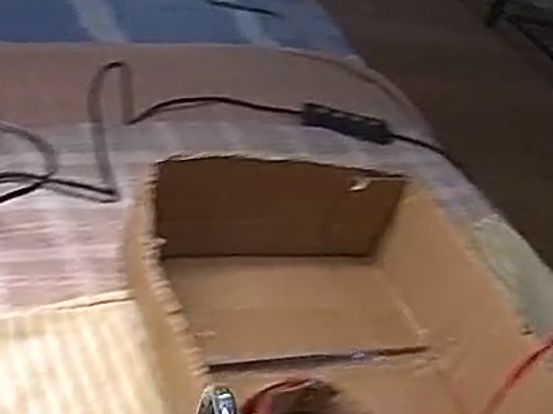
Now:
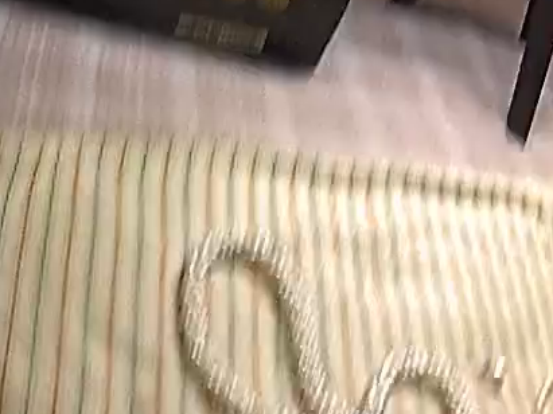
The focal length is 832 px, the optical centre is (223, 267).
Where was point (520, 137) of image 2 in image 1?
out of view
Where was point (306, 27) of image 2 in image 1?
out of view
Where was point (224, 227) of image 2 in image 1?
out of view
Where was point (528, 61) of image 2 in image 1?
out of view
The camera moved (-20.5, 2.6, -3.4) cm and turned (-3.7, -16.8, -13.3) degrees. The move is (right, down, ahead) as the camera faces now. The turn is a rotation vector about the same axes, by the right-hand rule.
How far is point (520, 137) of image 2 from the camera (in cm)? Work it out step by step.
Match in image 1: out of view, so can't triangulate
Depth by eye: about 45.5 cm
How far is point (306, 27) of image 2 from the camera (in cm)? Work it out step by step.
Match in image 1: out of view, so can't triangulate
Depth by eye: about 41.5 cm
